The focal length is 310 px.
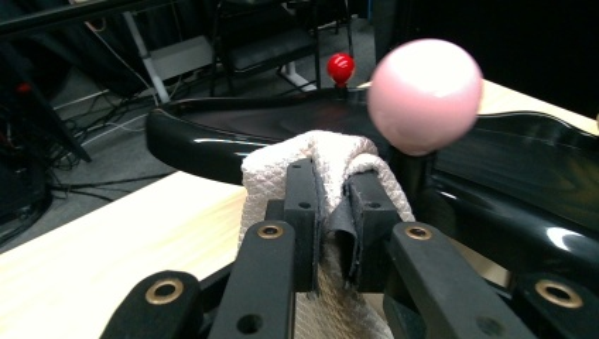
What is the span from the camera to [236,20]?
4.195ft

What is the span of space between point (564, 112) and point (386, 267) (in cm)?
55.7

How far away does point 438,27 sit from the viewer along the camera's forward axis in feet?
3.936

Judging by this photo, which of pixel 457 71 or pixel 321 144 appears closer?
pixel 457 71

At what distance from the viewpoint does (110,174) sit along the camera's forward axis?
1.418 metres

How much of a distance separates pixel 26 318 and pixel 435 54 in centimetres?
43.5

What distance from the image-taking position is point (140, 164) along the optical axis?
145.3 cm

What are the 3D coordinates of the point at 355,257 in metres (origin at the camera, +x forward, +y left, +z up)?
(0.083, -0.016, -0.024)

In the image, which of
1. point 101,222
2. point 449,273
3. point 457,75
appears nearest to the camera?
point 449,273

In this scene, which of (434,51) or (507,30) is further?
(507,30)

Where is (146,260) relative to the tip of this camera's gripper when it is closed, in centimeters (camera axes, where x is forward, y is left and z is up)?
(23.8, 18.5, -9.9)

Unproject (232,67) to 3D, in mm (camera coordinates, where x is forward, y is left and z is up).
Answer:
(1199, 256, 400)

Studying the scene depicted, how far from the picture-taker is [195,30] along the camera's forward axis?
1.703 meters

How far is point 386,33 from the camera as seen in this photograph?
1.427 meters

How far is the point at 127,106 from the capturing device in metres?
1.848

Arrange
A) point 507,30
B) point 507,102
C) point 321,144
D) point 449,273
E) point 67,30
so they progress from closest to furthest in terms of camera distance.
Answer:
point 449,273
point 321,144
point 507,102
point 507,30
point 67,30

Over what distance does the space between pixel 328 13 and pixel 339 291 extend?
7.901 ft

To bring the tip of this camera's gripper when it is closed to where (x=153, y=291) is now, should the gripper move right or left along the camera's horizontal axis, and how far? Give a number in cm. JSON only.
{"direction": "left", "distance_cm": 3.8}

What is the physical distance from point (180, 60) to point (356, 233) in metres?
1.653

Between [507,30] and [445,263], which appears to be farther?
[507,30]

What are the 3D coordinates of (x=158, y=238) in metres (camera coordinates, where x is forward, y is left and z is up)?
(0.372, 0.169, -0.084)

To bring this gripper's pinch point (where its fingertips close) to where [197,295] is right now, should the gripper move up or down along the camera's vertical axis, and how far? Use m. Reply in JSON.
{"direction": "down", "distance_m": 0.018}

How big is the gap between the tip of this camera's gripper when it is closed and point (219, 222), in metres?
0.295

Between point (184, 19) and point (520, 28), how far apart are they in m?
1.532

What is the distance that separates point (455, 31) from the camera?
113.5 centimetres

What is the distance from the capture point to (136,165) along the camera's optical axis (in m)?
1.445

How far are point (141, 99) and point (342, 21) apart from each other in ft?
5.085
